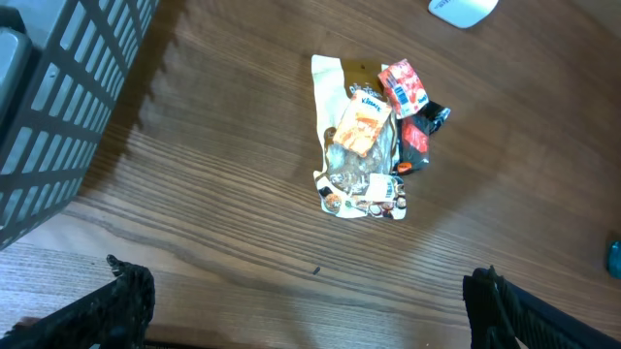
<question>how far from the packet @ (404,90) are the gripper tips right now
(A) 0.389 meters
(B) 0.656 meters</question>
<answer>(A)</answer>
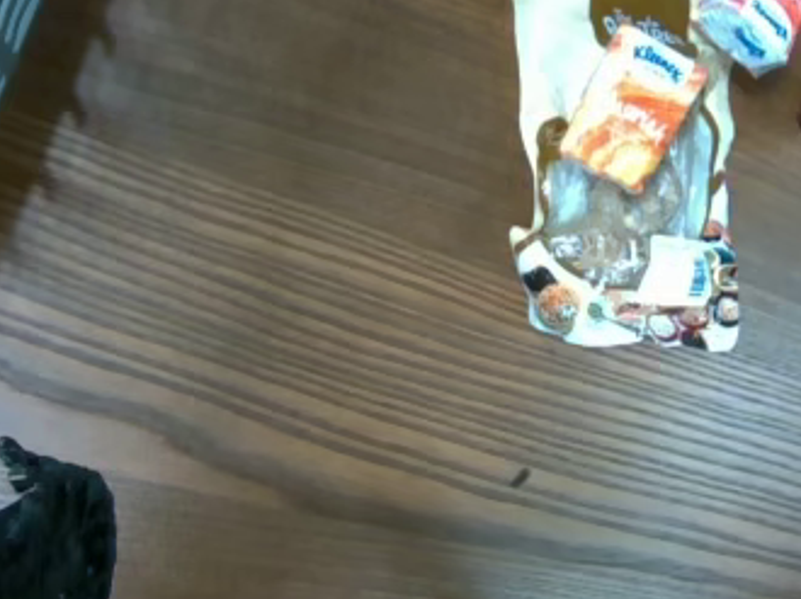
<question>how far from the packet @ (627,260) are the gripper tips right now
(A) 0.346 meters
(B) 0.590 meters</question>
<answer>(A)</answer>
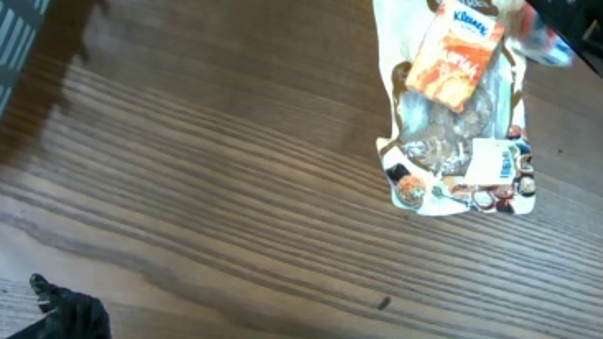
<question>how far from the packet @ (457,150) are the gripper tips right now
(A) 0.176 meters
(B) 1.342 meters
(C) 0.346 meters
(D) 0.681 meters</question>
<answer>(C)</answer>
